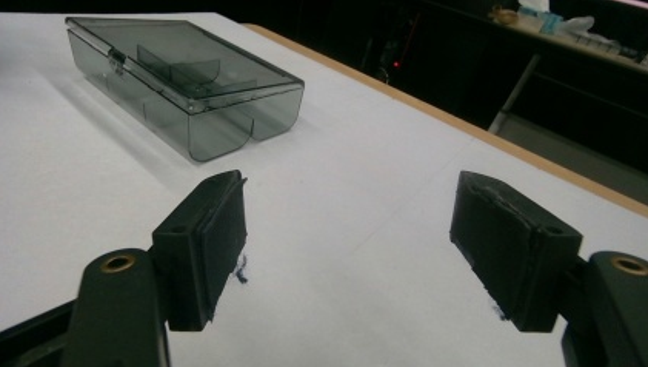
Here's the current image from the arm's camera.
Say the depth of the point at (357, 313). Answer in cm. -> I'd say 18.3 centimeters.
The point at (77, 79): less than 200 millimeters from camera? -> no
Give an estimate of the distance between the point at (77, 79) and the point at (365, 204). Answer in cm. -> approx 29.9 centimeters
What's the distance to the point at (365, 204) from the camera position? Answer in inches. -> 10.4 inches from the camera.
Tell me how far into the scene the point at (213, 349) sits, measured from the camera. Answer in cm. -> Its depth is about 15.2 centimeters.
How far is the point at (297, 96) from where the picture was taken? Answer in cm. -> That's 31.0 centimeters.
